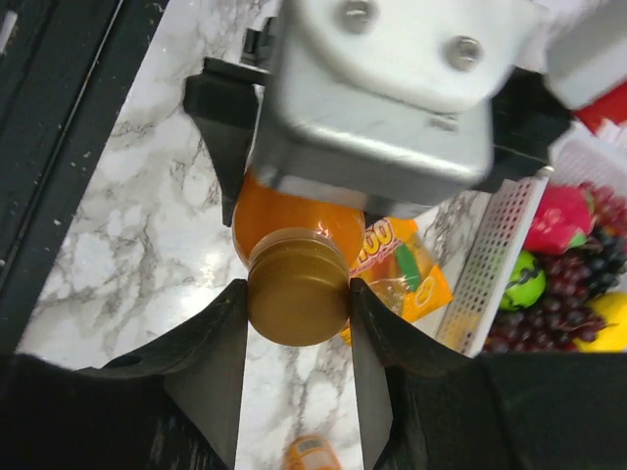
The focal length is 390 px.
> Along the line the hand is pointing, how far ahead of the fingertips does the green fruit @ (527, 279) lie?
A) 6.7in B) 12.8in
A
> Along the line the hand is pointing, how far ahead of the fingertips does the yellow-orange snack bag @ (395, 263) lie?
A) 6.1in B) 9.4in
A
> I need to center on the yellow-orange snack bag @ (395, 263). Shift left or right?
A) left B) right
B
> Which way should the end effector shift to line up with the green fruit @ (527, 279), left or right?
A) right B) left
A
